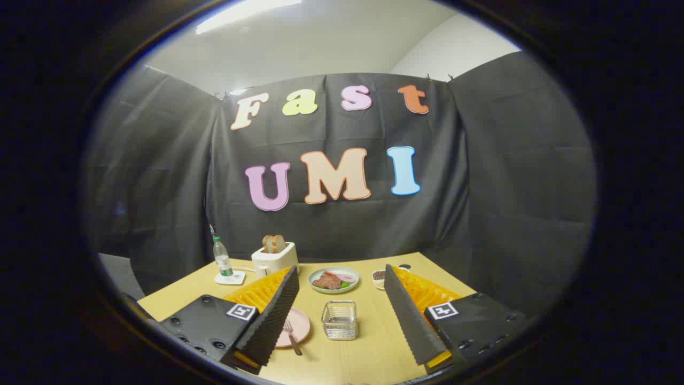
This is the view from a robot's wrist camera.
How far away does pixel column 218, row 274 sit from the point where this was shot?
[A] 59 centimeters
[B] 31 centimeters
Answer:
A
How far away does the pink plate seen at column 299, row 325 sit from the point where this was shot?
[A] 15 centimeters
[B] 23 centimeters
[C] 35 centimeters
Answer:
C
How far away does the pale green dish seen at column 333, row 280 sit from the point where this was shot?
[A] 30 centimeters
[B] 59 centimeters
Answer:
B
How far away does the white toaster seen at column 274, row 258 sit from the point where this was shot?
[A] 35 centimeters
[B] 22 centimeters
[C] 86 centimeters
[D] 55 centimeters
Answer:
D
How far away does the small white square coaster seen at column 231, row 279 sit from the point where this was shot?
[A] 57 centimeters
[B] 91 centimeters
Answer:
A
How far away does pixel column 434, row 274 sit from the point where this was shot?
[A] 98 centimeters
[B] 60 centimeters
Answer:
B
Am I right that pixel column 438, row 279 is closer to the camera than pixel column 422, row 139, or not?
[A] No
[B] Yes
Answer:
B
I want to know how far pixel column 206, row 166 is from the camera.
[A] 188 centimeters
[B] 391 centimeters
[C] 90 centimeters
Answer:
C
